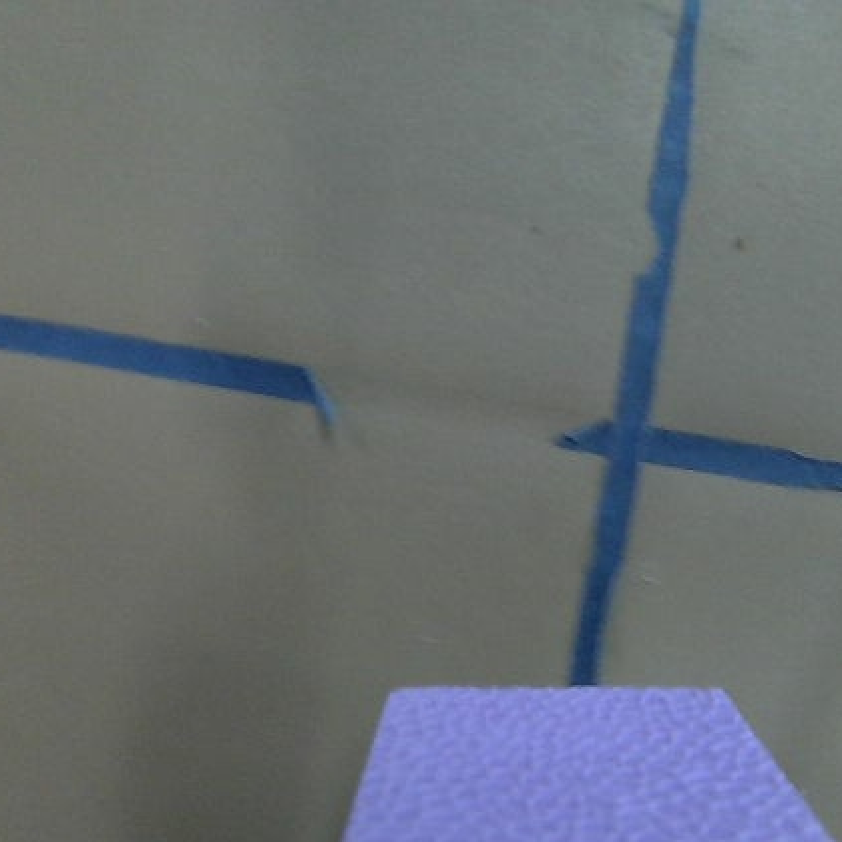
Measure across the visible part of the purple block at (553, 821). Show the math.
Actual size ≈ 5.4 cm
Edge pixels: (351, 821), (817, 821)
Size in pixels = 817 - 351 = 466 px
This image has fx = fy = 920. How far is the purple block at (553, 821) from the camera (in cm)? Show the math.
Distance = focal length · actual size / size in pixels = 920 · 5.4 / 466 = 10.7 cm
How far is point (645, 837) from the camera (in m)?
0.103
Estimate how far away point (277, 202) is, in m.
0.256
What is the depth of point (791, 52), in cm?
24.6
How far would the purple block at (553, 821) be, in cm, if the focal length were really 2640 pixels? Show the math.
Distance = focal length · actual size / size in pixels = 2640 · 5.4 / 466 = 30.6 cm
